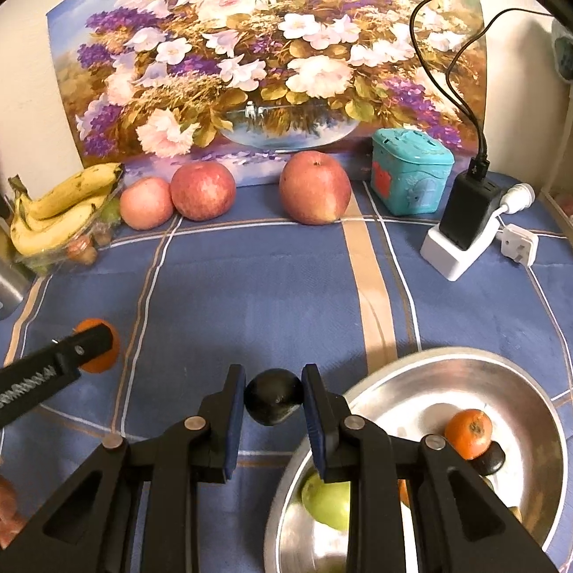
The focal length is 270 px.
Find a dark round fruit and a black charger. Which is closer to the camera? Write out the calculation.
Dark round fruit: pixel (272, 396), depth: about 10.4 cm
Black charger: pixel (468, 211), depth: about 17.2 cm
Comparison: 10.4 < 17.2
Answer: dark round fruit
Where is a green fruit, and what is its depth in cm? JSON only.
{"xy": [328, 503], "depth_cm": 11.1}
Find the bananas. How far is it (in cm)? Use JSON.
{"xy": [60, 206], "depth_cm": 26.1}
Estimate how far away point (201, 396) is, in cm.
18.7
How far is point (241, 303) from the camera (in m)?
0.23
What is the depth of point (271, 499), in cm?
14.1
